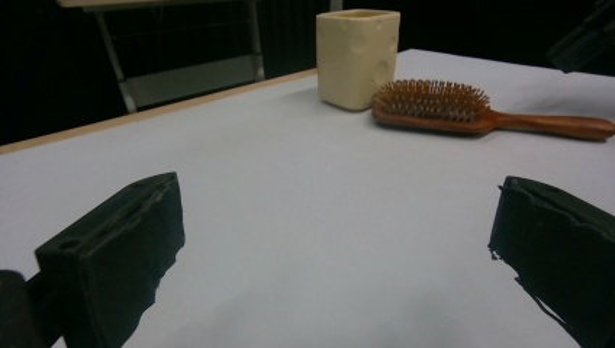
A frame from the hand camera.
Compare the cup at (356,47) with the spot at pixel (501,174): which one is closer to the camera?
Going with the spot at pixel (501,174).
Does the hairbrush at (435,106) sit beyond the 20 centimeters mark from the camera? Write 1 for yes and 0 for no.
1
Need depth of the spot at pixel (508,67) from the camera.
55.2 centimeters or so.
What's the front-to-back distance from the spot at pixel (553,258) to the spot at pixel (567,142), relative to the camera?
Just about 24.1 centimeters.
